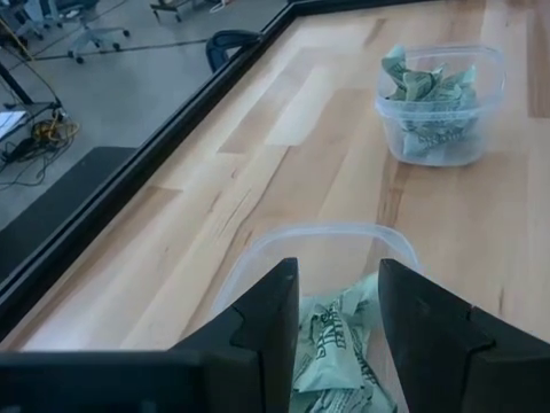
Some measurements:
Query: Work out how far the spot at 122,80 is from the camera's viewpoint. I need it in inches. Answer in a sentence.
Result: In camera coordinates, the spot at 122,80 has a depth of 122.2 inches.
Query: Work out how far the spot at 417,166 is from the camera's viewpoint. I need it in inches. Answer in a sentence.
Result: In camera coordinates, the spot at 417,166 has a depth of 10.6 inches.
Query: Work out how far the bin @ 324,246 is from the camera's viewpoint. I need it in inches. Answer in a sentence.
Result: In camera coordinates, the bin @ 324,246 has a depth of 9.6 inches.
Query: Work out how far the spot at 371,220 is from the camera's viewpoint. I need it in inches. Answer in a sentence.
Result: In camera coordinates, the spot at 371,220 has a depth of 9.7 inches.
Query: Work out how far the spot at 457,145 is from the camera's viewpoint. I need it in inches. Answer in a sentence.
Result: In camera coordinates, the spot at 457,145 has a depth of 9.6 inches.
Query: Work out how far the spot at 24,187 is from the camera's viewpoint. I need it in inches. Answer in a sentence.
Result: In camera coordinates, the spot at 24,187 has a depth of 89.5 inches.
